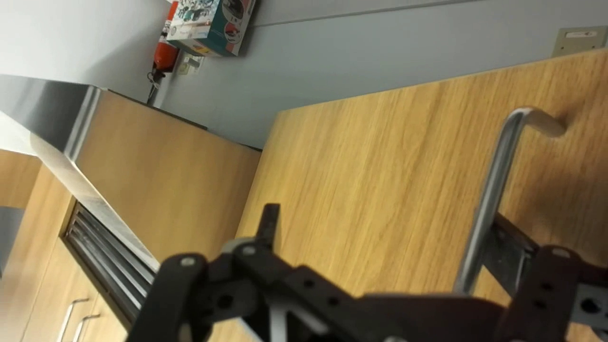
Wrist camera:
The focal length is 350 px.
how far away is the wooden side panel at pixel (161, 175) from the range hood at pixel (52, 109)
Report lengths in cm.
~15.4 cm
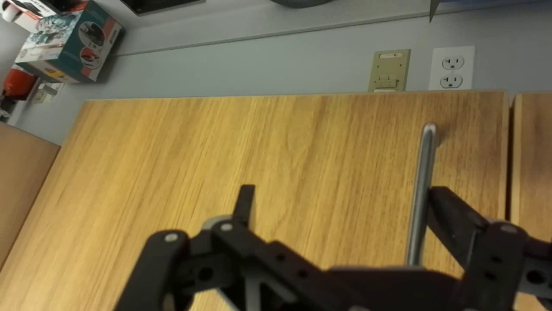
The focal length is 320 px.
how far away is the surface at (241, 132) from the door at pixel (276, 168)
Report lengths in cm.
~4.8 cm
